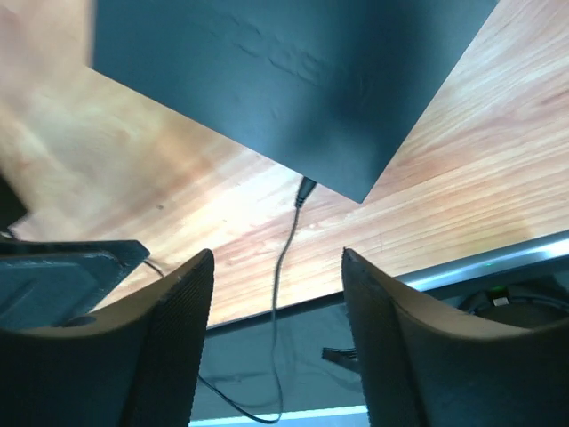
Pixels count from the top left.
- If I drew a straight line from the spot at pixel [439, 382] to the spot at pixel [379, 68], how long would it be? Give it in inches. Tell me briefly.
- That's roughly 4.8 inches.
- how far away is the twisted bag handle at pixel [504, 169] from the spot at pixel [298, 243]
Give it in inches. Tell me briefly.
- I can't spot any twisted bag handle.
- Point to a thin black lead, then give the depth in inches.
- [278, 269], 9.9 inches
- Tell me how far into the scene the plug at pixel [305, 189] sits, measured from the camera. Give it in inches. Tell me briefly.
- Close to 7.7 inches.
